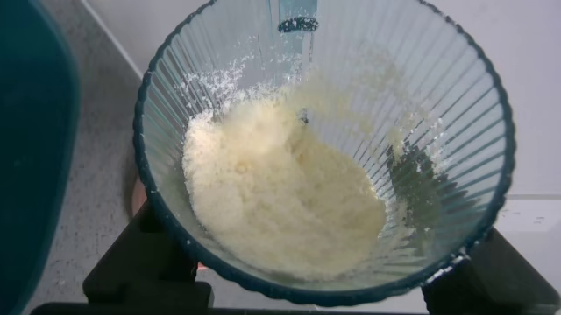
Seen from the camera, the spot at pixel (513,60) lies at a depth of 24.3 centimetres.
Of the spot at pixel (536,259) and the spot at pixel (132,164), nearest the camera position is the spot at pixel (132,164).
The distance from the camera to the spot at pixel (524,271) is 7.2 centimetres.
From where the picture was taken, the spot at pixel (71,26) is about 25.1 centimetres away.
The spot at pixel (558,131) lies at roughly 29.4 centimetres from the camera.
Straight-line distance, the spot at pixel (513,60) to the spot at pixel (74,108): 34.1 centimetres.
